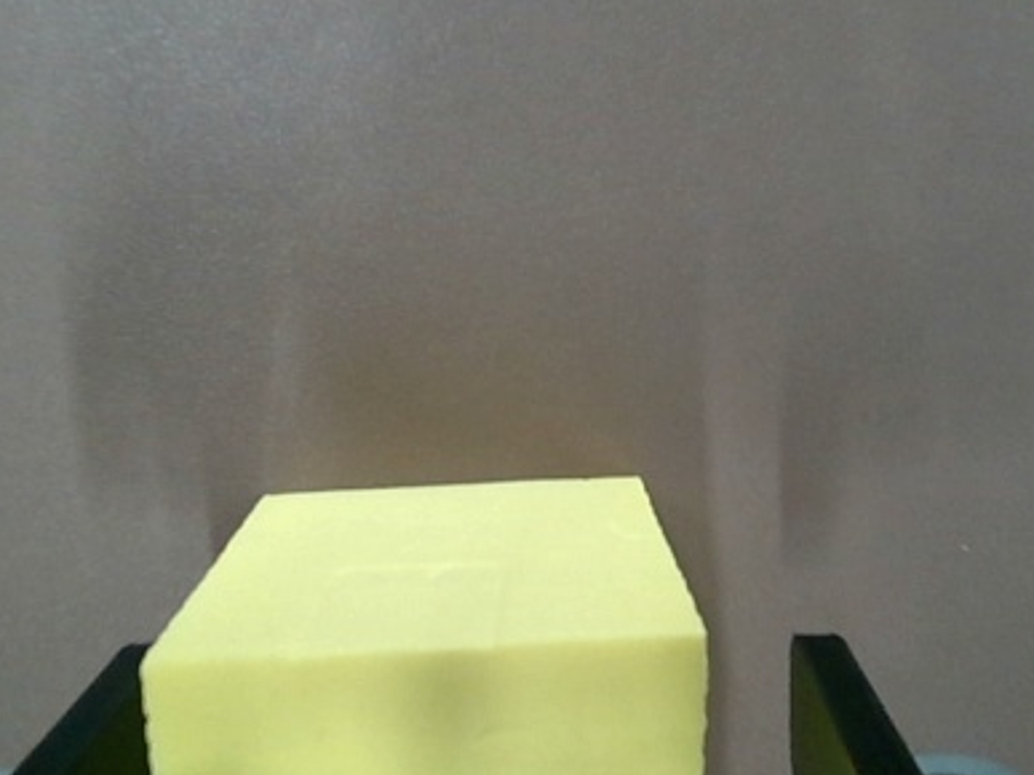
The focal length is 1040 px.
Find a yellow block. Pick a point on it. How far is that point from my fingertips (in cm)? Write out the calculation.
Where the fingertips would meet: at (485, 655), depth: about 16.4 cm
Yellow block: at (426, 696), depth: about 11.2 cm
Forward = object depth - fingertip depth = 11.2 - 16.4 = -5.2 cm
Right of the fingertips: about -0.3 cm
Down from the fingertips: about -1.4 cm
Distance = sqrt(forward^2 + right^2 + down^2) = sqrt((-5.2)^2 + (-0.3)^2 + (-1.4)^2) = 5.4 cm
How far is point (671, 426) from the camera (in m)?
0.173
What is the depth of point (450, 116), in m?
0.166
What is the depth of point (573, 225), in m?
0.169
